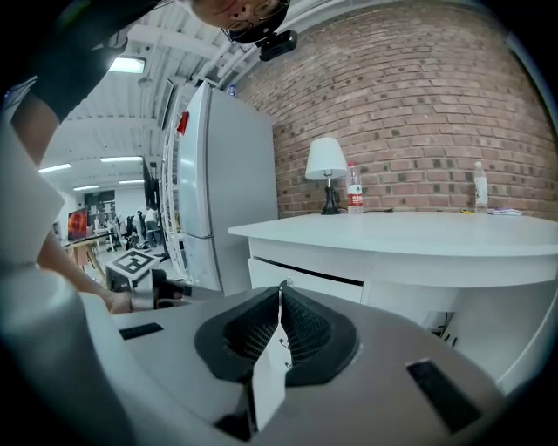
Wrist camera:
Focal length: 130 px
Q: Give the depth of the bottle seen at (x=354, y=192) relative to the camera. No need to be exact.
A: 20 inches
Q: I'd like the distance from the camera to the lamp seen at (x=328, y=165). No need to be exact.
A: 20 inches
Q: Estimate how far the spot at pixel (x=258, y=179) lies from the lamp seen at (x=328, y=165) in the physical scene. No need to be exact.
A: 17 inches
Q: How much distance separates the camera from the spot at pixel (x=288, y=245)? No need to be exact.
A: 12 inches
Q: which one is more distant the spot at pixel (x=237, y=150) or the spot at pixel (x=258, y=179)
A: The spot at pixel (x=258, y=179)
